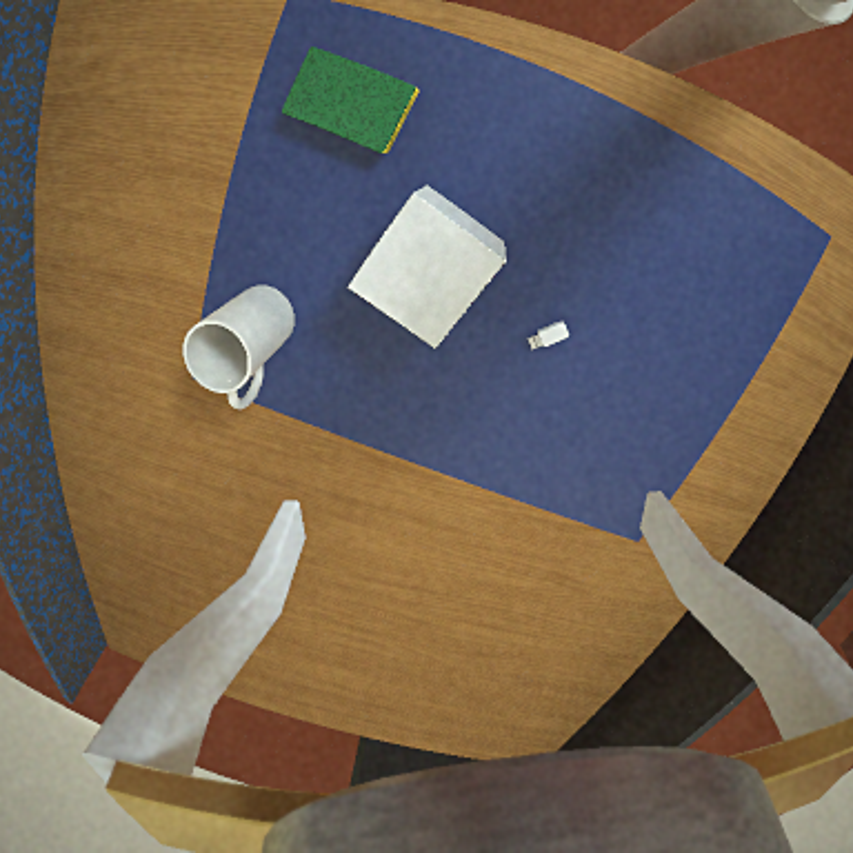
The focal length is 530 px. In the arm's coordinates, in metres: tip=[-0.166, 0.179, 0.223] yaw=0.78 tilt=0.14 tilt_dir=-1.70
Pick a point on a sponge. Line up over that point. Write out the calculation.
Sponge: pixel (349, 101)
Spot straight below the gripper: (489, 263)
Offset right in the image ≈ -0.118 m
Offset up in the image ≈ 0.134 m
Image right, in the arm's axes = (cos(yaw), sin(yaw)) = (cos(0.78), sin(0.78)) = (0.711, 0.703)
Image up, in the arm's axes = (-sin(yaw), cos(yaw)) = (-0.703, 0.711)
Move = offset right · image right + offset up · image up = -0.118 · (0.711, 0.703) + 0.134 · (-0.703, 0.711) = (-0.178, 0.012) m
Goal = tip + move = (-0.166, 0.179) + (-0.178, 0.012) = (-0.344, 0.191) m
Distance to move = √((-0.178)² + 0.012²) = 0.178 m
Lined up already (within 0.02 m)? 0.178 ≥ 0.02, so no
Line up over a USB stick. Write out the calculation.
USB stick: pixel (549, 336)
Spot straight below the gripper: (489, 263)
Offset right in the image ≈ 0.059 m
Offset up in the image ≈ -0.087 m
Image right, in the arm's axes = (cos(yaw), sin(yaw)) = (cos(0.78), sin(0.78)) = (0.711, 0.703)
Image up, in the arm's axes = (-sin(yaw), cos(yaw)) = (-0.703, 0.711)
Move = offset right · image right + offset up · image up = 0.059 · (0.711, 0.703) + (-0.087) · (-0.703, 0.711) = (0.103, -0.020) m
Goal = tip + move = (-0.166, 0.179) + (0.103, -0.020) = (-0.063, 0.159) m
Distance to move = √(0.103² + (-0.020)²) = 0.105 m
Lined up already (within 0.02 m)? 0.105 ≥ 0.02, so no
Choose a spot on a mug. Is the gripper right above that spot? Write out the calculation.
Mug: pixel (223, 349)
Spot straight below the gripper: (489, 263)
Offset right in the image ≈ -0.256 m
Offset up in the image ≈ -0.087 m
Image right, in the arm's axes = (cos(yaw), sin(yaw)) = (cos(0.78), sin(0.78)) = (0.711, 0.703)
Image up, in the arm's axes = (-sin(yaw), cos(yaw)) = (-0.703, 0.711)
Move = offset right · image right + offset up · image up = -0.256 · (0.711, 0.703) + (-0.087) · (-0.703, 0.711) = (-0.121, -0.242) m
Goal = tip + move = (-0.166, 0.179) + (-0.121, -0.242) = (-0.287, -0.063) m
Distance to move = √((-0.121)² + (-0.242)²) = 0.271 m
Lined up (within 0.02 m)? 0.271 ≥ 0.02, so no
